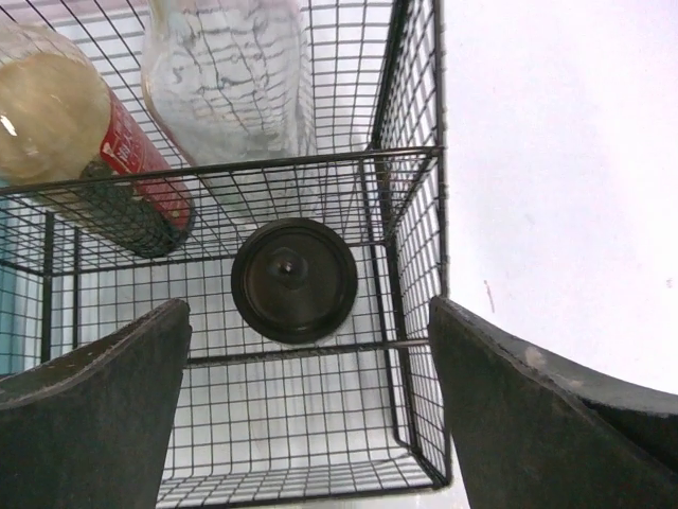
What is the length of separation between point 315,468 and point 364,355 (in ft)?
0.29

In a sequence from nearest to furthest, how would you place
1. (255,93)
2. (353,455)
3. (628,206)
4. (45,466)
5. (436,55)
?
(45,466)
(255,93)
(436,55)
(353,455)
(628,206)

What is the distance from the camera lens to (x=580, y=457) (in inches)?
2.69

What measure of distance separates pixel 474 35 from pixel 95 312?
1.319 feet

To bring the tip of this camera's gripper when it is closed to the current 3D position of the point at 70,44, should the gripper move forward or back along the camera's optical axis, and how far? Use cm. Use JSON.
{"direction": "forward", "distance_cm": 2.8}

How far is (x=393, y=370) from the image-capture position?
0.35 m

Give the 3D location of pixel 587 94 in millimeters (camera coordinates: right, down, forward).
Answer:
(213, -137, 404)

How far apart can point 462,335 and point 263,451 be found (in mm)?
264

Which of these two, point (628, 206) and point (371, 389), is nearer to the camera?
point (371, 389)

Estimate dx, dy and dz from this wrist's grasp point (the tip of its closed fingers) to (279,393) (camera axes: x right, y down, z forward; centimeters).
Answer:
(-3.6, 8.8, 19.4)

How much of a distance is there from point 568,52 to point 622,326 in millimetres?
239

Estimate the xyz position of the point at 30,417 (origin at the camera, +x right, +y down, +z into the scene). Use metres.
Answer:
(-0.044, 0.023, 0.062)

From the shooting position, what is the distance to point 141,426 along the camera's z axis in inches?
4.07

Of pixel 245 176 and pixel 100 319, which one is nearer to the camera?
pixel 245 176

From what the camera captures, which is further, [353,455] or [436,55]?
[353,455]

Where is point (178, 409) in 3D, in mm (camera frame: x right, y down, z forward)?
(-123, 118, 338)

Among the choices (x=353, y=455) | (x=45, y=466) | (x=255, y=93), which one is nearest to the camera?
(x=45, y=466)

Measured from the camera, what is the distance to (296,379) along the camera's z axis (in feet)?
1.13

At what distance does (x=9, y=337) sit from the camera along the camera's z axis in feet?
1.11

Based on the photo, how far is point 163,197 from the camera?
0.863 feet

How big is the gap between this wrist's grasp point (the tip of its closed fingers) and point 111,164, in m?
0.12

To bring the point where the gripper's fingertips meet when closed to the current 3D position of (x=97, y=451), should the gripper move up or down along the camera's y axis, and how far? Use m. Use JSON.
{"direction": "down", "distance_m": 0.019}

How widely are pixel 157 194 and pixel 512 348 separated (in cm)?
21.4

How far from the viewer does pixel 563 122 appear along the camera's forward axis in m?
0.40

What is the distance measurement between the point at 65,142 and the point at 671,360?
0.42 metres

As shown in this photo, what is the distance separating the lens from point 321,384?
34.5 centimetres

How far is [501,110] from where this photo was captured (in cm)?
39.9
